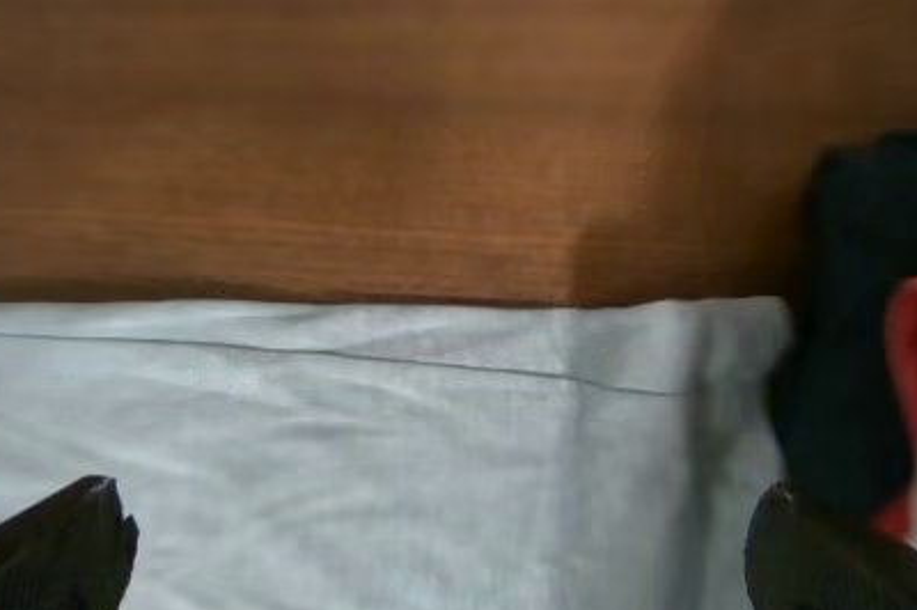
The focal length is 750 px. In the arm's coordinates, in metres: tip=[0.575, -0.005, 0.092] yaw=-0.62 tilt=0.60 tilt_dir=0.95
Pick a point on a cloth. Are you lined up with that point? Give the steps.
Cloth: at (432, 480)
Spot straight below the gripper: (439, 447)
Offset right in the image ≈ -0.001 m
Offset up in the image ≈ -0.008 m
Image right, in the arm's axes = (cos(yaw), sin(yaw)) = (cos(-0.62), sin(-0.62)) = (0.814, -0.581)
Image up, in the arm's axes = (-sin(yaw), cos(yaw)) = (0.581, 0.814)
Move = offset right × image right + offset up × image up = -0.001 × (0.814, -0.581) + (-0.008) × (0.581, 0.814) = (-0.005, -0.006) m
New position = tip + move = (0.575, -0.005) + (-0.005, -0.006) = (0.570, -0.011) m
Length of the move = √((-0.005)² + (-0.006)²) = 0.008 m
Lined up (within 0.02 m)? 0.008 < 0.02, so yes
